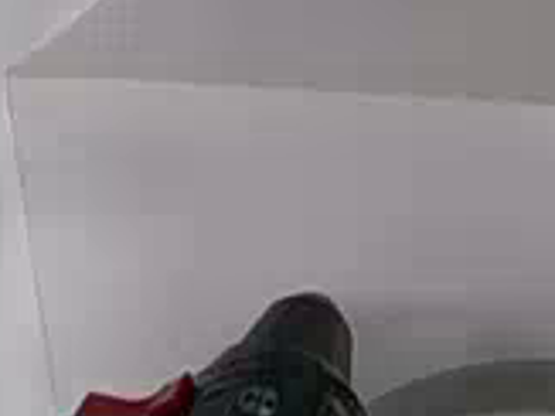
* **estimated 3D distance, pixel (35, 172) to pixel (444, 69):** 22.1cm
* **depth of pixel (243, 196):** 38.0cm
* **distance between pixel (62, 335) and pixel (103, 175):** 11.2cm
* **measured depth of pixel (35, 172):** 38.4cm
